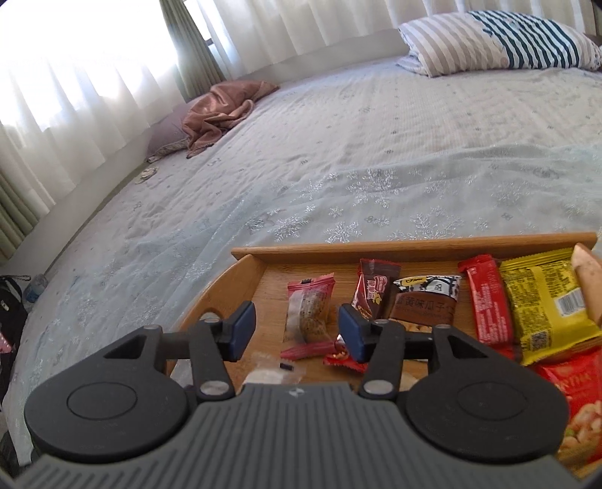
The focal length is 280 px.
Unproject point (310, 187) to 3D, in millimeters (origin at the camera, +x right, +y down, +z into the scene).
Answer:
(17, -78, 403)

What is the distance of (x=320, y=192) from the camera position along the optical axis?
378 millimetres

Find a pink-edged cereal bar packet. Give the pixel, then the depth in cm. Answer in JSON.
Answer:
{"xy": [310, 312], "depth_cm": 20.5}

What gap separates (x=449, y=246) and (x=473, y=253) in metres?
0.022

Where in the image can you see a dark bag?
[9, 300]

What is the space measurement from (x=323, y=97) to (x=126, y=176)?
0.893m

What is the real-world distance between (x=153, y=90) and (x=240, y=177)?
3.236 feet

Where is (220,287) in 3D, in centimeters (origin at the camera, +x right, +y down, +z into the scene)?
(-7.6, 4.5, 26.5)

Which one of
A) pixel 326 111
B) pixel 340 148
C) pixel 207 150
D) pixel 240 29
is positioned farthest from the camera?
pixel 240 29

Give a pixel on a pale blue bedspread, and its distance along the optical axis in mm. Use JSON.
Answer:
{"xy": [338, 169], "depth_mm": 412}

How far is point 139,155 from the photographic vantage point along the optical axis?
1.114 metres

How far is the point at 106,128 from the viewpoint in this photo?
0.890 meters

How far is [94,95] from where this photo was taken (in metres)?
0.810

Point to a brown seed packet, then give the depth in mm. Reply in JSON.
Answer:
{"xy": [425, 300], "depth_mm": 185}

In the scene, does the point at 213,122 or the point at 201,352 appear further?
the point at 213,122

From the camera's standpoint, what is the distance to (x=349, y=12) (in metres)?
1.015

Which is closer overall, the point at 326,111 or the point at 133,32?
the point at 326,111

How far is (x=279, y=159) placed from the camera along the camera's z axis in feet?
1.772

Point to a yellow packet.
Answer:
(541,300)

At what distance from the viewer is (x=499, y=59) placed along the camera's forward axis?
0.591 metres

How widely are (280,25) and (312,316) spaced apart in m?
1.517

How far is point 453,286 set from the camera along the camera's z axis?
184 millimetres
